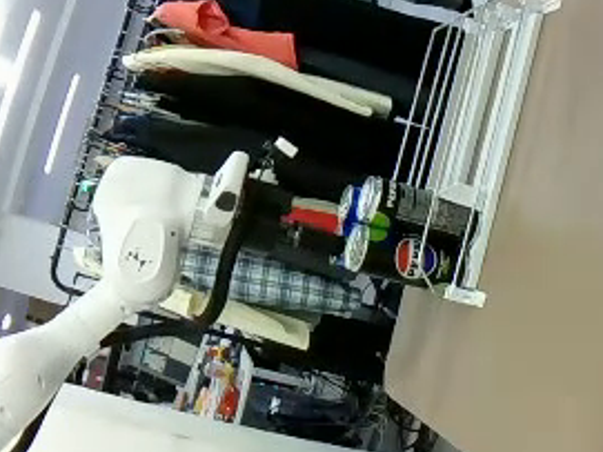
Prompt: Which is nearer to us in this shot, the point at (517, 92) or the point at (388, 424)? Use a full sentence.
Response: Out of the point at (517, 92) and the point at (388, 424), closest to the camera is the point at (517, 92).

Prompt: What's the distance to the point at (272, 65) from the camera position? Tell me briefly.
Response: The depth of the point at (272, 65) is 155 cm.

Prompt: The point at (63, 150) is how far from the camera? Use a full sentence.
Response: The camera is separated from the point at (63, 150) by 485 cm.

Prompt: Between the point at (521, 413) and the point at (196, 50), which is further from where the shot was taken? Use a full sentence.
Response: Between the point at (196, 50) and the point at (521, 413), the object deeper in the scene is the point at (196, 50).

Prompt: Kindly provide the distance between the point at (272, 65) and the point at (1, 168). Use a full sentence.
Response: Taking depth into account, the point at (272, 65) and the point at (1, 168) are 336 cm apart.

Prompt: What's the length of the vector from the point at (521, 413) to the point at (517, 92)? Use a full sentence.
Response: The point at (517, 92) lies at a distance from the point at (521, 413) of about 38 cm.

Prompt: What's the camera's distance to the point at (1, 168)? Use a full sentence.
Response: In this image, the depth of the point at (1, 168) is roughly 446 cm.

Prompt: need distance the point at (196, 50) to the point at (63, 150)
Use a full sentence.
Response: The direct distance between the point at (196, 50) and the point at (63, 150) works out to 359 cm.

